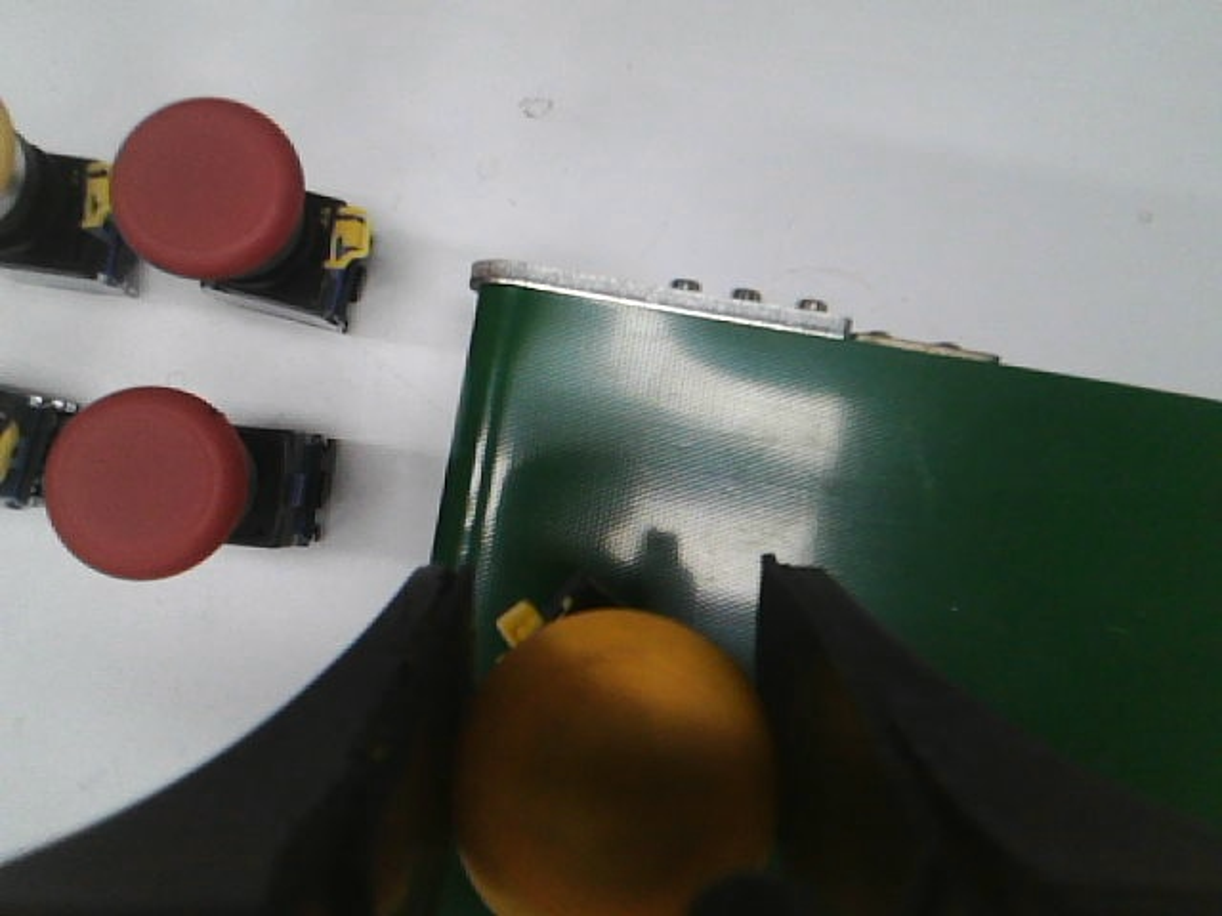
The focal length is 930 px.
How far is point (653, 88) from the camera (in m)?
0.274
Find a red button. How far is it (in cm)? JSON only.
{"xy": [146, 468], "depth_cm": 18.2}
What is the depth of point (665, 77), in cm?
27.5
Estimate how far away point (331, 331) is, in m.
0.261
